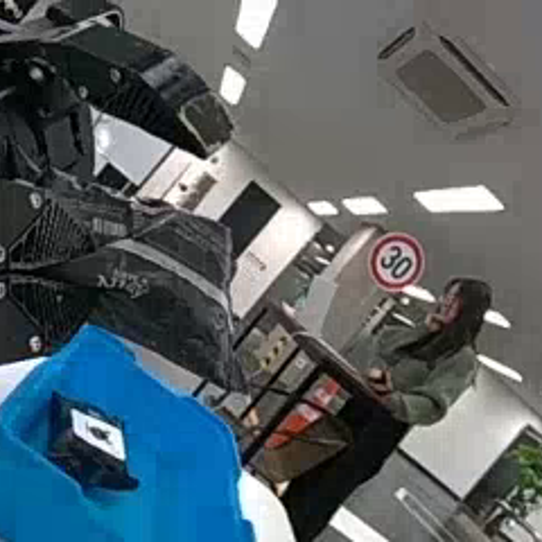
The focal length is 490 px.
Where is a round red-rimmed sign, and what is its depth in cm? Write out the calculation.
Pixel: (396, 260)
Edge pixels: (371, 273), (421, 248)
Size in the image = √((421 − 371)² + (273 − 248)²) = 56 px
Actual size ≈ 44.5 cm
Depth = focal length × actual size / size in the image = 490 × 44.5 / 56 = 389.4 cm
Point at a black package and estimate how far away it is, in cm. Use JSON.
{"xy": [86, 446], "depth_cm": 43.4}
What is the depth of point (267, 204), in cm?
740.0
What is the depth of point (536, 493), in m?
6.44
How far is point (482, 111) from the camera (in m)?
3.01
